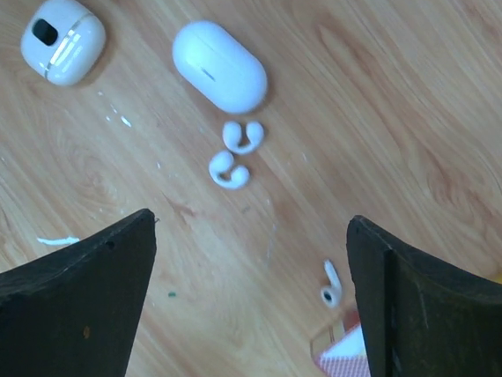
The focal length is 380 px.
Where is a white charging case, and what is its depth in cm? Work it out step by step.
Location: (62, 40)
Edges: (38, 72), (87, 8)
Size in the image = sqrt((87 - 38)^2 + (72 - 8)^2) = 81 px
Actual size: about 5.3 cm
Distance = focal length * actual size / size in the image = 380 * 5.3 / 81 = 24.9 cm
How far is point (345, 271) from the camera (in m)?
0.275
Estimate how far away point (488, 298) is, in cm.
6.3
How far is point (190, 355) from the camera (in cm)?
29.4
